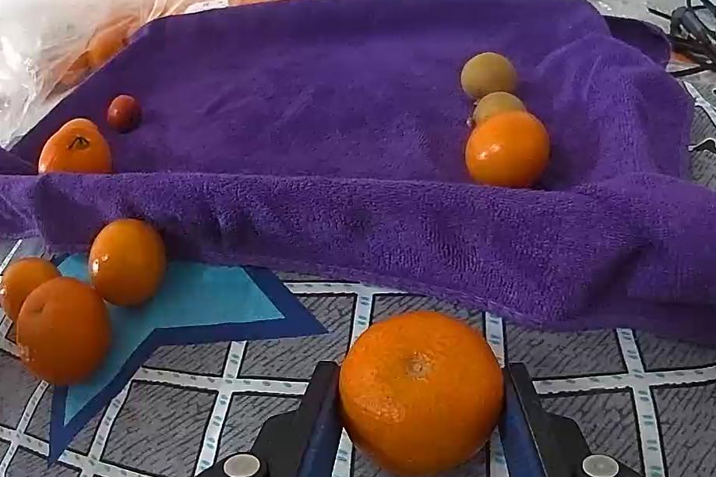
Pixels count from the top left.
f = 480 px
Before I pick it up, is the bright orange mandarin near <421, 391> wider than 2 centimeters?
Yes
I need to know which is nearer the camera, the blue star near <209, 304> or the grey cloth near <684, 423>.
grey cloth
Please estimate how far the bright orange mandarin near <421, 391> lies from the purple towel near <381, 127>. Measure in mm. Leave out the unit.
155
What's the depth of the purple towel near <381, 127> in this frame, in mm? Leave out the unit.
225
